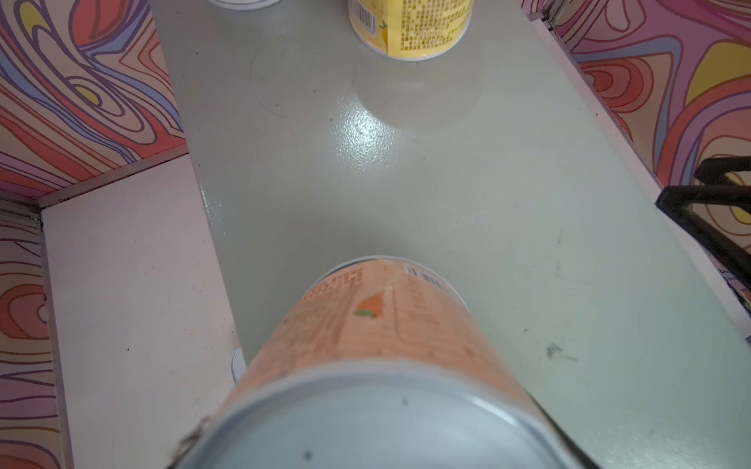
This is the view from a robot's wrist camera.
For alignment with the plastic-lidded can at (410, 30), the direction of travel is right.
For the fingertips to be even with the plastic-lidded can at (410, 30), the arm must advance 4 inches.
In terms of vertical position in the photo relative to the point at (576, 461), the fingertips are further up.
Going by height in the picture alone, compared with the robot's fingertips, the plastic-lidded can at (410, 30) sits higher.
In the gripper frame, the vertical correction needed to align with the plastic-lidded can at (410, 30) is 4 inches up.
